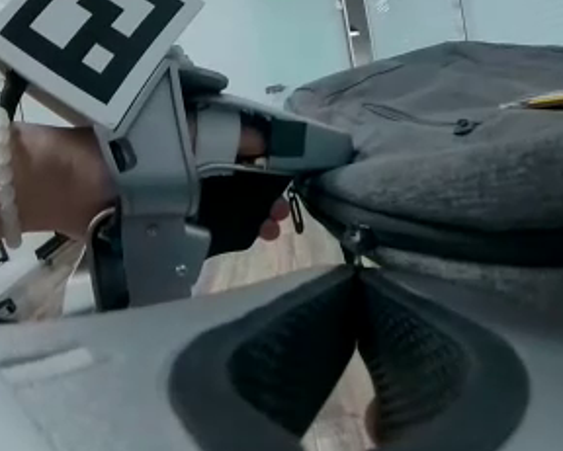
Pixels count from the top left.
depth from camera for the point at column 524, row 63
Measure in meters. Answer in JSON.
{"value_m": 0.222}
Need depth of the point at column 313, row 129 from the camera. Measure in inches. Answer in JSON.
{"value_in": 6.0}
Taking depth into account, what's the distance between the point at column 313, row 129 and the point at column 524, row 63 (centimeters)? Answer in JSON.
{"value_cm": 28.8}
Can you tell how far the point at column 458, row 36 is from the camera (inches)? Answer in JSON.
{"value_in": 31.4}
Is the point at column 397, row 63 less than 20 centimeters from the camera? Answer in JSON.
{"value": false}
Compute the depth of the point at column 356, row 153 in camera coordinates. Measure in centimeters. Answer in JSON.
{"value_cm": 17.6}
